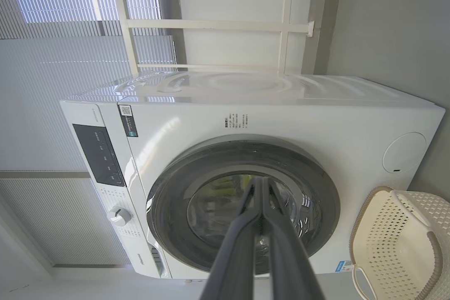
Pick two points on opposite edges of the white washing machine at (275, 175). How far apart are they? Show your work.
Real size ~ 74.7 cm
Opposite edges: (91, 175), (413, 175)
Size in the image = 413 - 91 = 322 px
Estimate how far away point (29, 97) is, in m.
1.10
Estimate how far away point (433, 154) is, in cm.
45.3
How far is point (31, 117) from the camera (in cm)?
115.8
